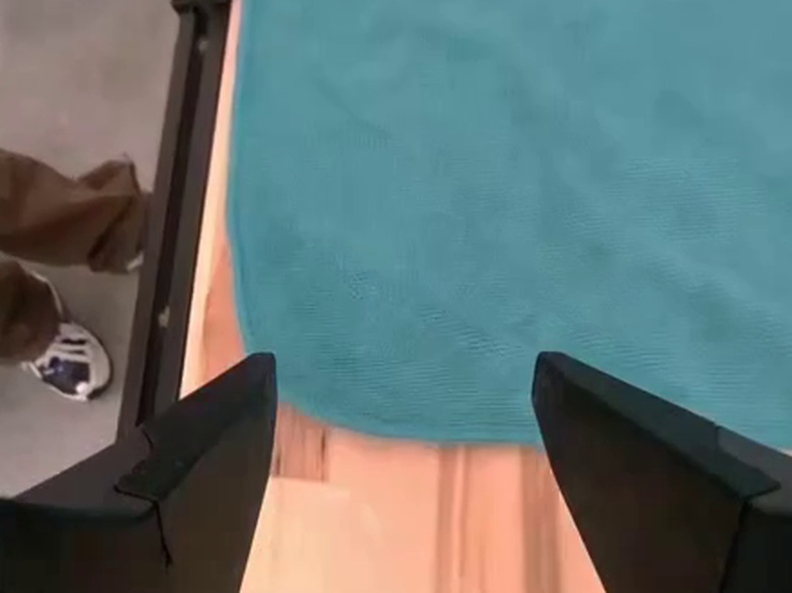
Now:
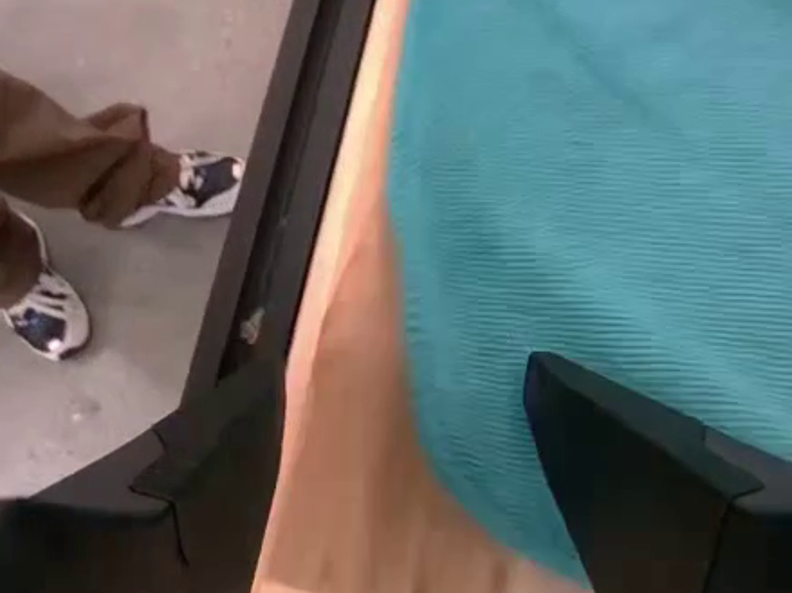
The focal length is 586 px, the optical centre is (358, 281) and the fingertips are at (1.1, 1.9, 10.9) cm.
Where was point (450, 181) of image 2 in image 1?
[269, 200]
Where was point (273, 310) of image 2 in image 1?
[175, 303]
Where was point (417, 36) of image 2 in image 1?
[241, 109]
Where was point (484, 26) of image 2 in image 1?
[282, 96]
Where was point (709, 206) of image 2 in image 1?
[436, 205]
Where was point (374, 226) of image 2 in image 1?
[229, 234]
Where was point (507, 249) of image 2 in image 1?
[308, 240]
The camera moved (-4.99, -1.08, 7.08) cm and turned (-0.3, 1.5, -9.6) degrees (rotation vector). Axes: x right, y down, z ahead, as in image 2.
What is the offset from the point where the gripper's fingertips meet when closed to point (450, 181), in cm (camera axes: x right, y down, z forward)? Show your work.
Same point in image 1: (269, 200)
Lens distortion: small
Without the rotation = (269, 200) rotated by (0.3, -1.5, 9.6) degrees = (268, 181)
Shift in x = 268 - 450 = -182 px
Pixels from centre = 268 - 358 = -90 px
Depth = (focal length * move right - pixels from centre * move ahead) / shift = (586 * (-4.99) - (-90) * 7.08) / (-182) = (-2924.14 - (-637.2)) / (-182) = -2286.94 / (-182) = 12.6 cm
Right of the camera = (x - centre x) * depth / focal length = (450 - 358) * 12.6 / 586 = 2.0 cm
Down from the camera = (y - centre y) * depth / focal length = (181 - 281) * 12.6 / 586 = -2.2 cm
From the fingertips = (right, down, depth) - fingertips = (2.0, -2.2, 12.6) - (1.1, 1.9, 10.9) = (0.9, -4.1, 1.7) cm
Would the fingertips close on that exact spot? no
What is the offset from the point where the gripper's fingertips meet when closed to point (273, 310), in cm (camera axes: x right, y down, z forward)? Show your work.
Same point in image 1: (175, 303)
Lens distortion: small
Without the rotation = (175, 303) rotated by (0.3, -1.5, 9.6) degrees = (157, 268)
Shift in x = 157 - 273 = -116 px
Pixels from centre = 157 - 358 = -201 px
Depth = (focal length * move right - pixels from centre * move ahead) / shift = (586 * (-4.99) - (-201) * 7.08) / (-116) = (-2924.14 - (-1423.08)) / (-116) = -1501.06 / (-116) = 12.9 cm
Right of the camera = (x - centre x) * depth / focal length = (273 - 358) * 12.9 / 586 = -1.9 cm
Down from the camera = (y - centre y) * depth / focal length = (310 - 281) * 12.9 / 586 = 0.6 cm
From the fingertips = (right, down, depth) - fingertips = (-1.9, 0.6, 12.9) - (1.1, 1.9, 10.9) = (-3.0, -1.3, 2.0) cm
Would the fingertips close on that exact spot? no
